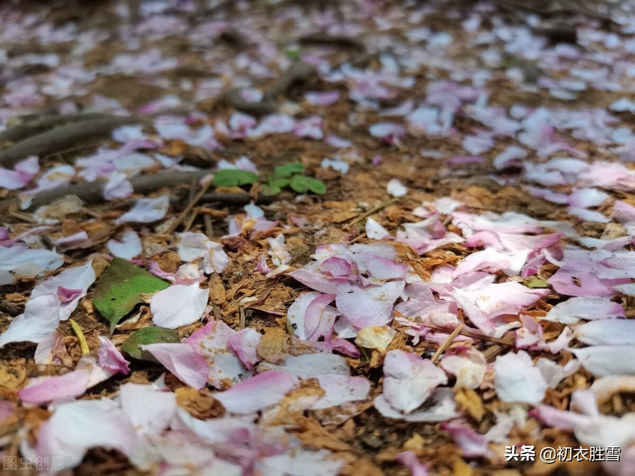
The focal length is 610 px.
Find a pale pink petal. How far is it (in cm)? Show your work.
Pixel: (85, 431)
Endpoints: (38, 440), (130, 422)
Size in the image = √((130 − 38)² + (440 − 422)²) = 94 px
True size ≈ 2.1 cm
Distance = focal length × true size / size in the image = 610 × 2.1 / 94 = 13.6 cm
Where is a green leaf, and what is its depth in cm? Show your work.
Pixel: (124, 289)
Endpoints: (98, 310), (146, 271)
Size in the image = √((146 − 98)² + (310 − 271)²) = 62 px
True size ≈ 1.9 cm
Distance = focal length × true size / size in the image = 610 × 1.9 / 62 = 18.7 cm
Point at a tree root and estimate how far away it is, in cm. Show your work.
Pixel: (272, 91)
Endpoints: (236, 108), (314, 67)
Size in the image = √((314 − 236)² + (108 − 67)²) = 88 px
True size ≈ 4.6 cm
Distance = focal length × true size / size in the image = 610 × 4.6 / 88 = 31.9 cm
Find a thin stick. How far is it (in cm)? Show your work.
Pixel: (472, 335)
Endpoints: (423, 325), (513, 344)
Size in the image = √((513 − 423)² + (344 − 325)²) = 92 px
True size ≈ 2.5 cm
Distance = focal length × true size / size in the image = 610 × 2.5 / 92 = 16.6 cm
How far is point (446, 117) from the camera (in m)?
0.296
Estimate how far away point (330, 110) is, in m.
0.314
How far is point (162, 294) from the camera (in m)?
0.181
